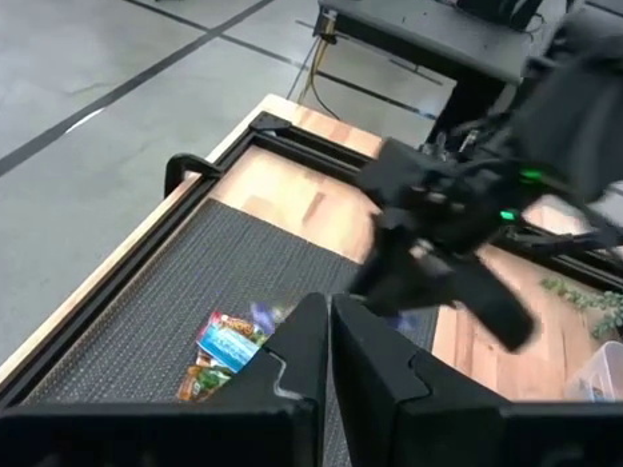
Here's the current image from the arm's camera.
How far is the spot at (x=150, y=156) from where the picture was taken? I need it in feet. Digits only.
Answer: 6.3
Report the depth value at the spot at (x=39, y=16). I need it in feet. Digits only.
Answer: 8.3
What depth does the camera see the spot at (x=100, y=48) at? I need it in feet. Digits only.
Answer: 8.1
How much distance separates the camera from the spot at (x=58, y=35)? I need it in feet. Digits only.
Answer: 8.0
